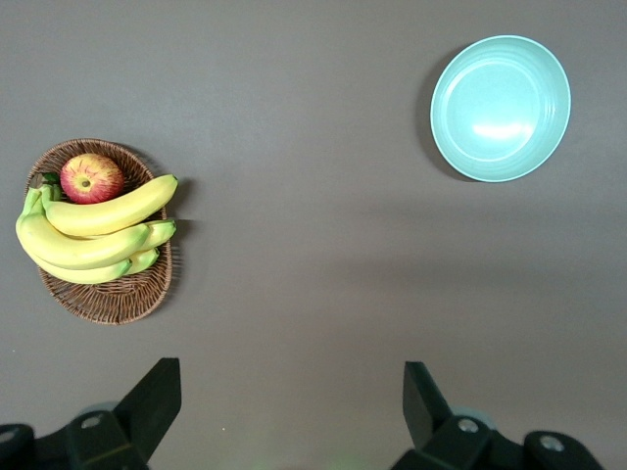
- width across the plate near (x=502, y=95): 19.6 cm.
- camera depth of the plate near (x=502, y=95): 54.6 cm.
